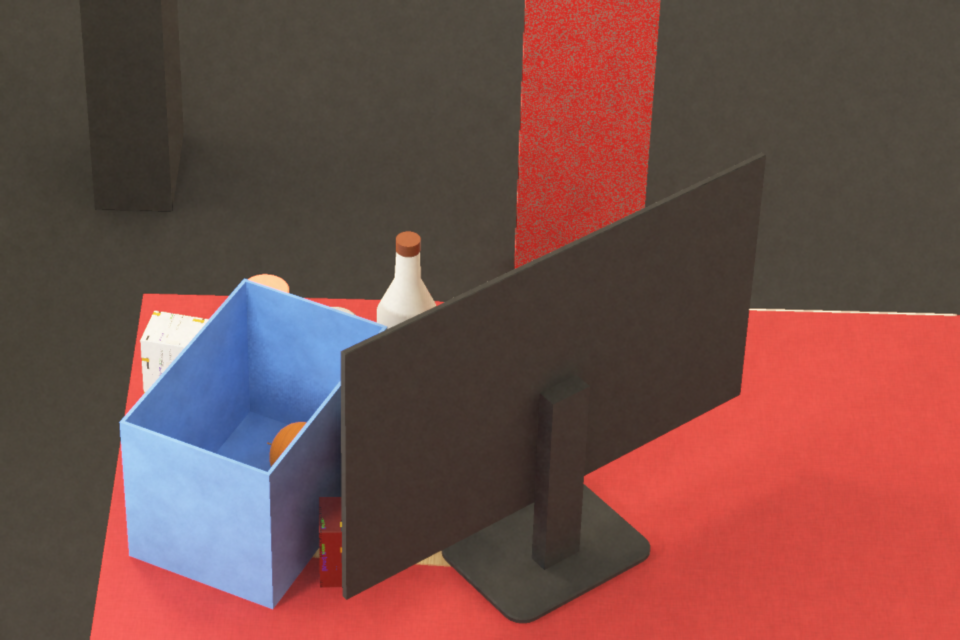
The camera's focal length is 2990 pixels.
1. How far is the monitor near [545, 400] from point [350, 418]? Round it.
roughly 1 foot
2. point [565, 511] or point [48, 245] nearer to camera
That would be point [565, 511].
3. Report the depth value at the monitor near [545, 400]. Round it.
11 feet.
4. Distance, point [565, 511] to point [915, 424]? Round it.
That's roughly 2 feet.
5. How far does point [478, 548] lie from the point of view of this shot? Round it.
12 feet from the camera.
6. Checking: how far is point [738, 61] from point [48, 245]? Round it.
I get 5 feet.
